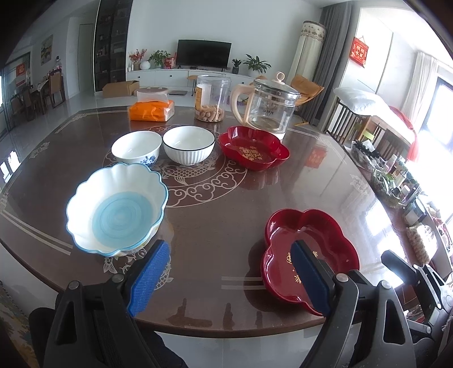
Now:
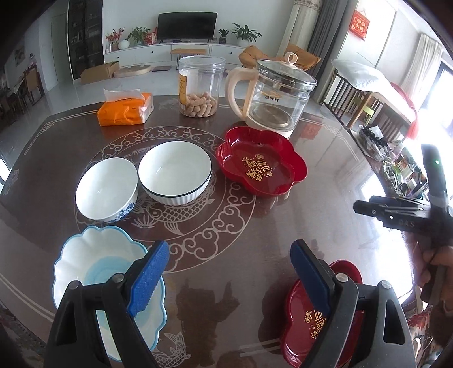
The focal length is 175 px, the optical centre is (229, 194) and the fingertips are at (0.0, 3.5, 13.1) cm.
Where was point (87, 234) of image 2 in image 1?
[115, 168]
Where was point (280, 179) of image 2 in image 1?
[268, 161]
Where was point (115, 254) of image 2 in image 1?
[132, 189]
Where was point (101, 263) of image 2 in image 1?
[118, 195]
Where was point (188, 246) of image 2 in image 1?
[190, 192]
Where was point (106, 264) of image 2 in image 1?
[123, 196]
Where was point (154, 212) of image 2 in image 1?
[168, 170]
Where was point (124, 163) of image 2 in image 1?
[153, 134]
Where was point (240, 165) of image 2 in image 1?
[237, 148]
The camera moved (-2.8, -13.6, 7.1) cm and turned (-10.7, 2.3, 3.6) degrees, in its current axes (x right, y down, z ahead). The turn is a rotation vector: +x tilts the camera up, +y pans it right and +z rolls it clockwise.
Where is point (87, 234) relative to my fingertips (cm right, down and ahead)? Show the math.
In image 1: (115, 168)
Lens distortion: too large to triangulate
Estimated depth ≈ 17.4 cm
Right of the camera ≈ -19.1 cm
Down from the camera ≈ 5.4 cm
Offset = (right, down, depth) − fingertips = (-19.1, 5.4, 17.4) − (0.0, 3.5, 13.1) = (-19.1, 1.9, 4.3) cm
Would closing now pinch that exact spot? no
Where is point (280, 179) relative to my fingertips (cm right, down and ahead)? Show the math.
In image 1: (268, 161)
Lens distortion: small
Without the rotation = (268, 161) rotated by (10.7, -2.3, -3.6) degrees = (259, 124)
Shift in y = 124 − 179 = -55 px
Pixels from centre = 124 − 194 = -70 px
Depth = (focal length × move down − pixels from centre × move ahead) / shift = (175 × (-13.6) − (-70) × 7.1) / (-55) = (-2380 − (-497)) / (-55) = -1883 / (-55) = 34.2 cm
Right of the camera ≈ 10.3 cm
Down from the camera ≈ -3.1 cm
Offset = (right, down, depth) − fingertips = (10.3, -3.1, 34.2) − (0.0, 3.5, 13.1) = (10.3, -6.6, 21.1) cm
Would closing now pinch that exact spot? no
